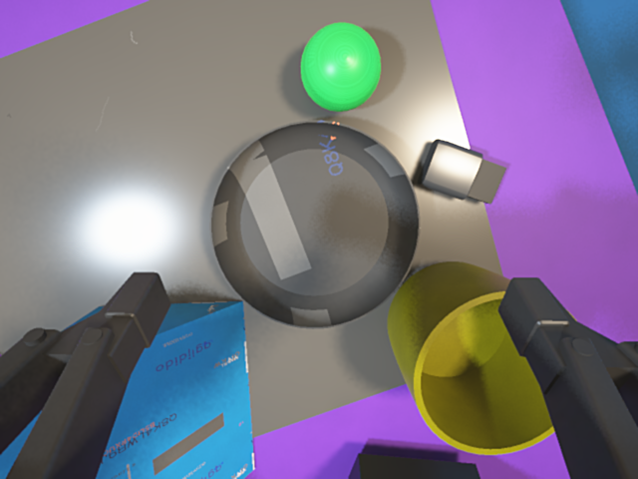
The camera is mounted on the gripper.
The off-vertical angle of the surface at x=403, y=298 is 4°.
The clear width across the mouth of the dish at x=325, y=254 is 120 millimetres.
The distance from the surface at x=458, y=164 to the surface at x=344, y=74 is 88 millimetres.
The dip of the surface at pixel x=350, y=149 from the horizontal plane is 37°.
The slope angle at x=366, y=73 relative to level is 38°.
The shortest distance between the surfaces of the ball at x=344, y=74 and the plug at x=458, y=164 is 49 millimetres.
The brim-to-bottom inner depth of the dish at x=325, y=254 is 20 millimetres.
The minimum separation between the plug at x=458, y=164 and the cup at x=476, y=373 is 39 millimetres.
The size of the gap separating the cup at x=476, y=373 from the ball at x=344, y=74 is 108 millimetres.
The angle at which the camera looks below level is 79°.
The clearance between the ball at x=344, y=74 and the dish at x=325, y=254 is 6 millimetres.
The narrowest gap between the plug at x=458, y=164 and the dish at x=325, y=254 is 12 millimetres.
